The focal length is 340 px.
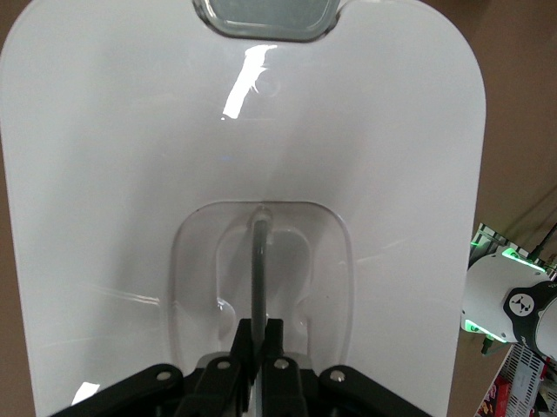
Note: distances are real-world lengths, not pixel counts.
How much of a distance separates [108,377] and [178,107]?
0.153 metres

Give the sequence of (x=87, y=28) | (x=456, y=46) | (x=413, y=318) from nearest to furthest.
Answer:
(x=87, y=28), (x=456, y=46), (x=413, y=318)

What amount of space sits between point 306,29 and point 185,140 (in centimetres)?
8.4

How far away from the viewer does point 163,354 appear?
0.648ft

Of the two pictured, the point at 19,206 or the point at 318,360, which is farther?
the point at 318,360

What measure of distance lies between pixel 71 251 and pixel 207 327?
0.086m

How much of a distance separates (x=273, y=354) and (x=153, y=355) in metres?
0.104

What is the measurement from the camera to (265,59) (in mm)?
170

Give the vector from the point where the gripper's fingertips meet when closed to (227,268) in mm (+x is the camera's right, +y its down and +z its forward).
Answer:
(-21, -30, 33)

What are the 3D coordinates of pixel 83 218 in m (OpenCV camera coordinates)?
(-0.102, 0.003, 0.173)

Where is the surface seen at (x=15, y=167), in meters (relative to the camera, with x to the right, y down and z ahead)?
(-0.121, -0.021, 0.152)

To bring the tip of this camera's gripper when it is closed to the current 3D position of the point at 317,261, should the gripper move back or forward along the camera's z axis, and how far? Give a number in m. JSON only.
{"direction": "forward", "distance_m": 0.040}

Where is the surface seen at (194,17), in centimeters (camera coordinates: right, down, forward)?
(-4.1, -9.2, 15.9)

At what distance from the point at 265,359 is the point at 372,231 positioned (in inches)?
4.26

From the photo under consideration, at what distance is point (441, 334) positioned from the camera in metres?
0.209

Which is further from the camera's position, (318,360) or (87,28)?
(318,360)

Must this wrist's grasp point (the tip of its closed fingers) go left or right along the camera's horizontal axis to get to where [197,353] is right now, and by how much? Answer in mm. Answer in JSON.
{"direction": "left", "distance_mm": 41}

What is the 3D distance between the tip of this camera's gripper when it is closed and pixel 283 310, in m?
0.042

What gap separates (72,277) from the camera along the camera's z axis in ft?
0.576

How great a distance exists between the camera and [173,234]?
189 mm

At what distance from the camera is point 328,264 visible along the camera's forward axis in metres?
0.205

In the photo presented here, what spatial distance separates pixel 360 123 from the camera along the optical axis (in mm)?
187

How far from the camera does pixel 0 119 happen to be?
146 millimetres

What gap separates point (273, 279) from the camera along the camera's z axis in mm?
200

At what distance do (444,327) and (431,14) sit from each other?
7.06 inches

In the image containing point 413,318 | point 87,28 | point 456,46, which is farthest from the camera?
point 413,318

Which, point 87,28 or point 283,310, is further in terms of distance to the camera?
point 283,310
